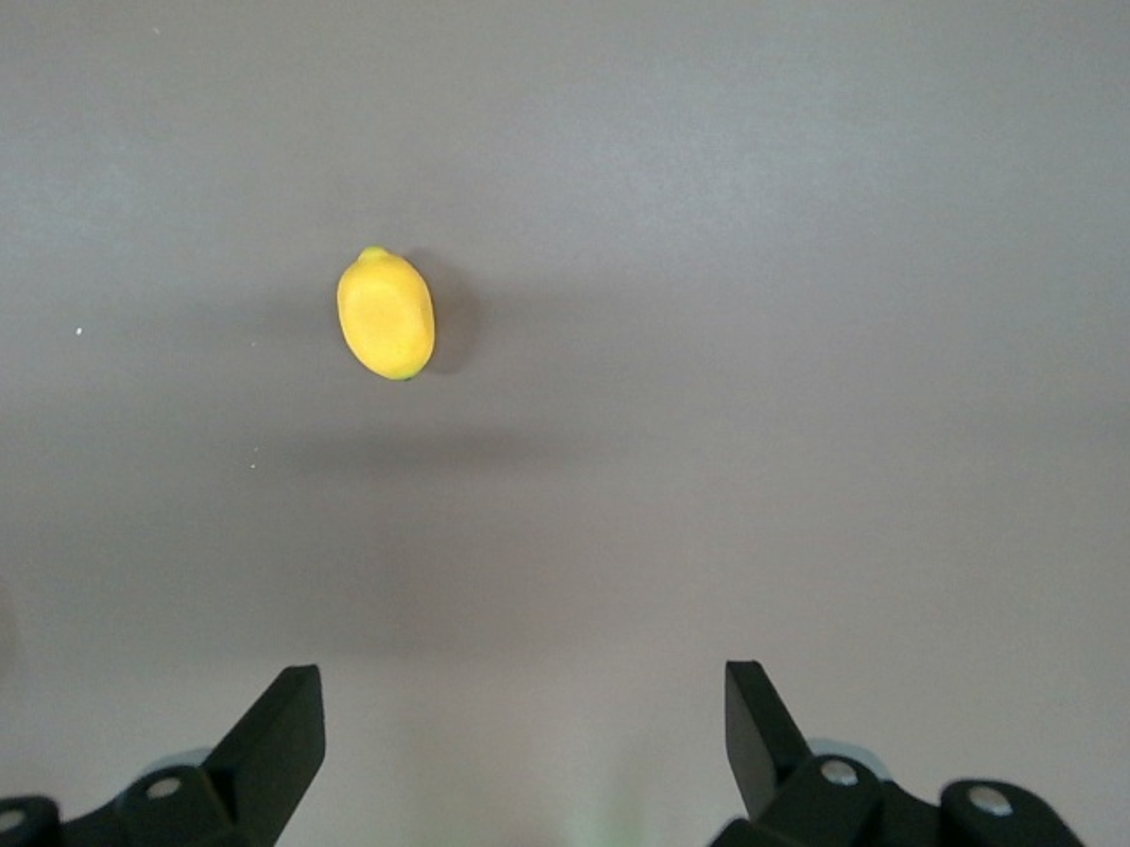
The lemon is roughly 6.1 cm across.
